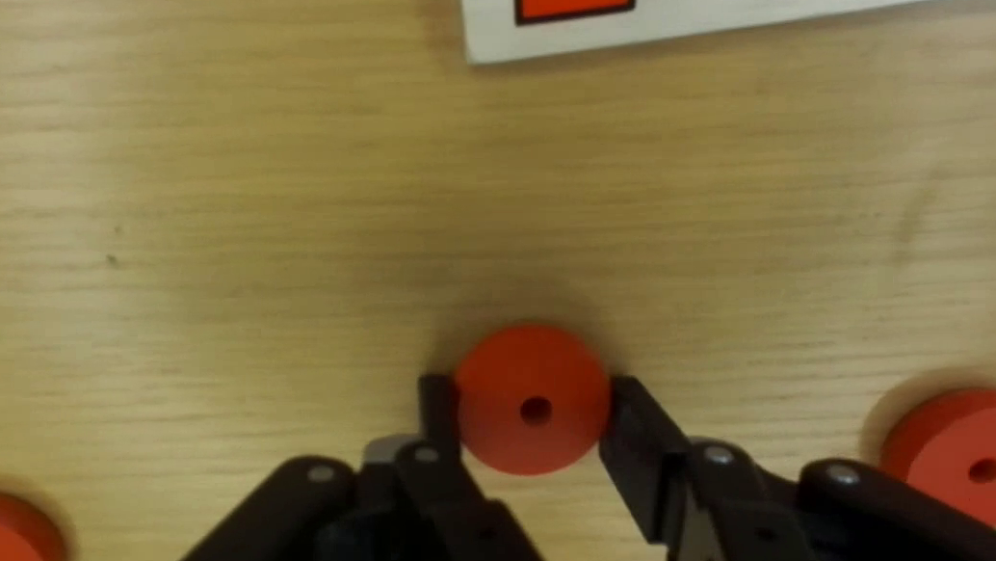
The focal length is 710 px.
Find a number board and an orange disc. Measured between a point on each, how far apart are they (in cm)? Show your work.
Number board: pixel (535, 13), depth ≈ 12.9 cm
Orange disc: pixel (530, 375), depth ≈ 15.8 cm
Difference across the image ≈ 6.8 cm
Depth difference = 15.8 − 12.9 = 2.9 cm
Total distance = √(difference across the image² + depth difference²) = √(6.8² + 2.9²) = 7.4 cm
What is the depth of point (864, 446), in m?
0.18
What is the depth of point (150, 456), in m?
0.18
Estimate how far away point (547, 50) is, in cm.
13.1
